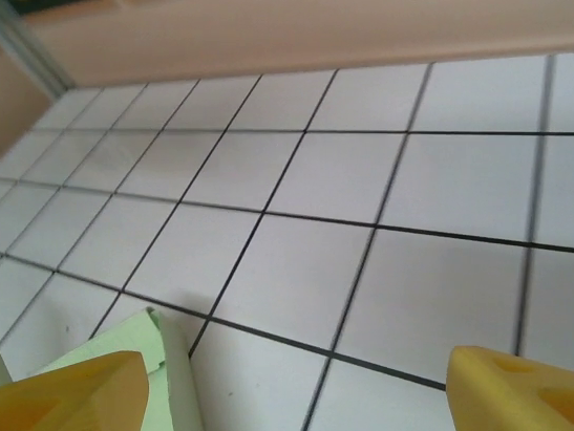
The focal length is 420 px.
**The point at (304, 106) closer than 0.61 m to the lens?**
Yes.

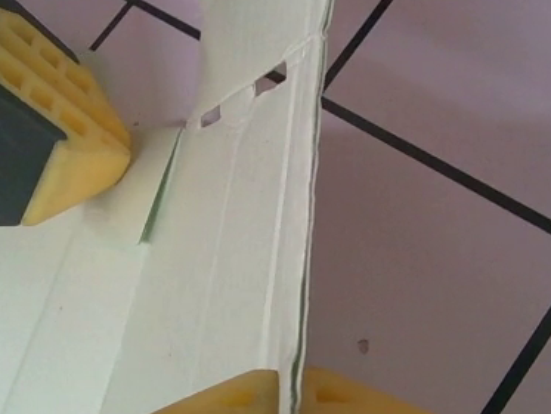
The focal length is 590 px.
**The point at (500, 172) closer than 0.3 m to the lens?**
Yes.

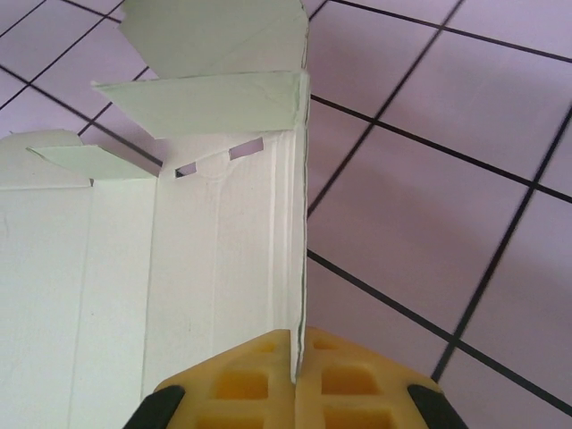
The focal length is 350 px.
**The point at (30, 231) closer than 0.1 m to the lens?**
No.

